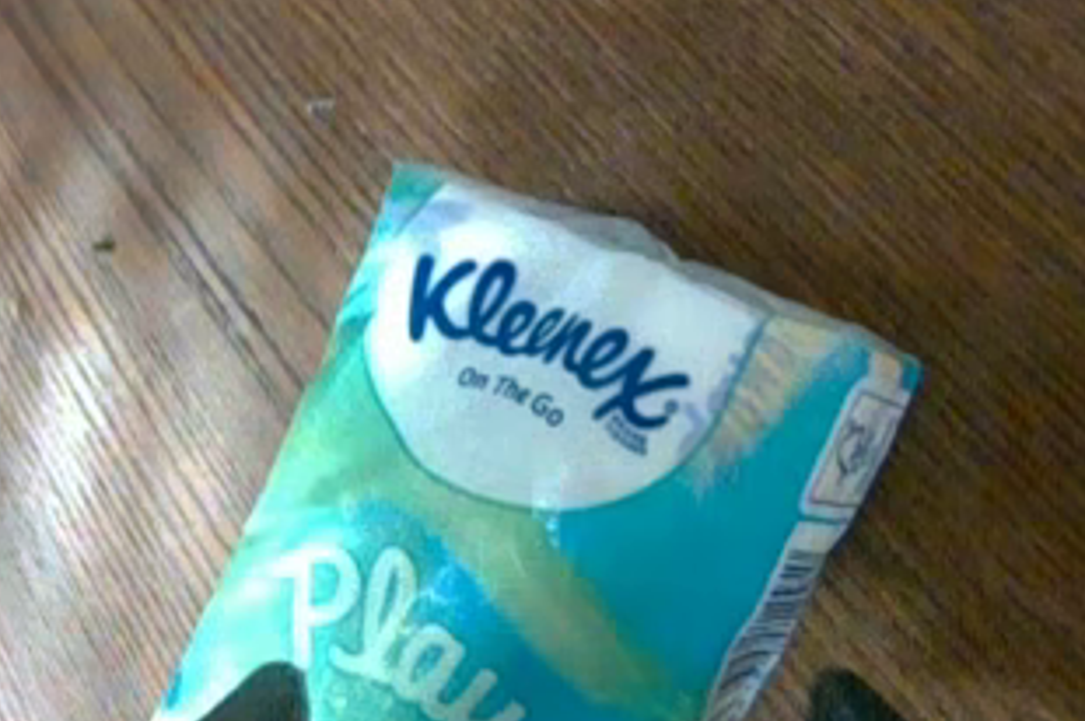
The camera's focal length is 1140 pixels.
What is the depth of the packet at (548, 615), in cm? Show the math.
Real size ≈ 5.2 cm
Edges: (266, 489), (748, 705)
Size in the image = √((748 - 266)² + (705 - 489)²) = 528 px
Depth = focal length · real size / size in the image = 1140 · 5.2 / 528 = 11.2 cm
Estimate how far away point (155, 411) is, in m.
0.160
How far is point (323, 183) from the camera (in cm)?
15.3
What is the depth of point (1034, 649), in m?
0.110
